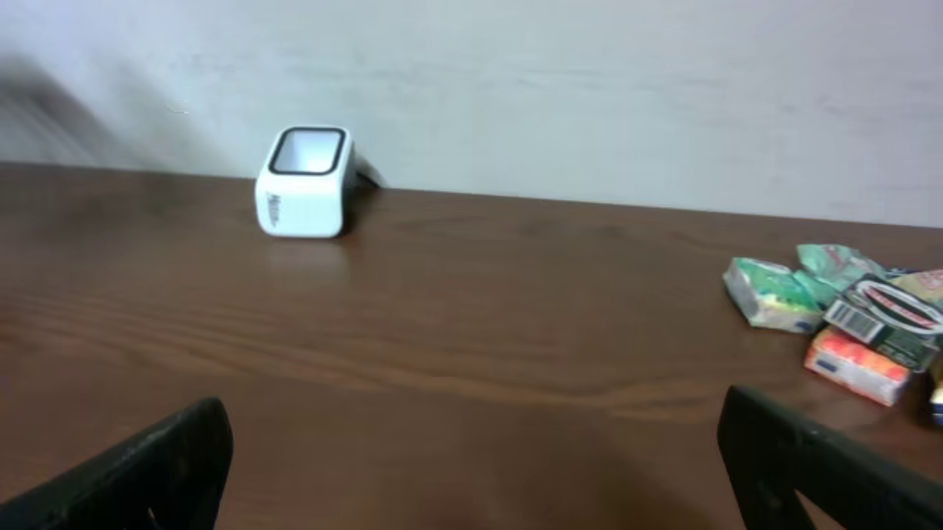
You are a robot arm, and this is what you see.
> Tell the distance of the fingers tips to the small packet at x=774, y=301.
A. 38.6 cm B. 25.1 cm C. 16.3 cm D. 59.4 cm
A.
